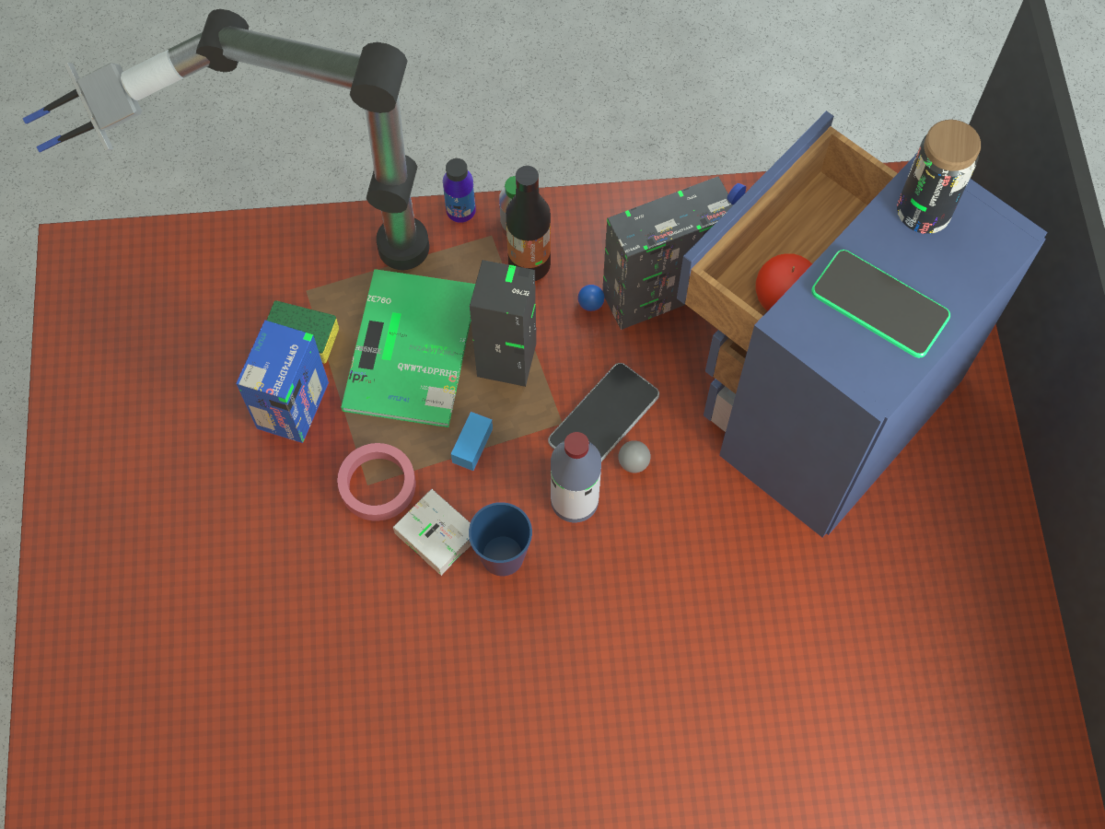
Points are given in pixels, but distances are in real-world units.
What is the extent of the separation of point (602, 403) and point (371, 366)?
1.053 feet

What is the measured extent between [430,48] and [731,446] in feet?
5.77

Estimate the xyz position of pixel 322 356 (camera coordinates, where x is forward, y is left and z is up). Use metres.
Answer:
(2.083, 0.314, 0.079)

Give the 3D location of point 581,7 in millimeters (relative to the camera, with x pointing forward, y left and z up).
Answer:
(3481, -66, 930)

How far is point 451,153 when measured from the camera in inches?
130.95

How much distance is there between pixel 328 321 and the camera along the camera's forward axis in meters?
2.09

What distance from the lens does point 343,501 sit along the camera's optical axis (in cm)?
201.0

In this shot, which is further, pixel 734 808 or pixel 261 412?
pixel 261 412

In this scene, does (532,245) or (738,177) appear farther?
(738,177)

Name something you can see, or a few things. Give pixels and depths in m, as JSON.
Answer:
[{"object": "cup", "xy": [500, 537], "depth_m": 1.999}]

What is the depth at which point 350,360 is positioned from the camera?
210.5cm

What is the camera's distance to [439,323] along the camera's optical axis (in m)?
2.11

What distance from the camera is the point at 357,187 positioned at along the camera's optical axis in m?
3.29

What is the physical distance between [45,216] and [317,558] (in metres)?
1.61

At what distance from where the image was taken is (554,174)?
3.30 m

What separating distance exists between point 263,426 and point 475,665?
43.3 centimetres

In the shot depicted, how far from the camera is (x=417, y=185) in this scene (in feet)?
10.80

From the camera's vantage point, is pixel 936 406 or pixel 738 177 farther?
pixel 738 177
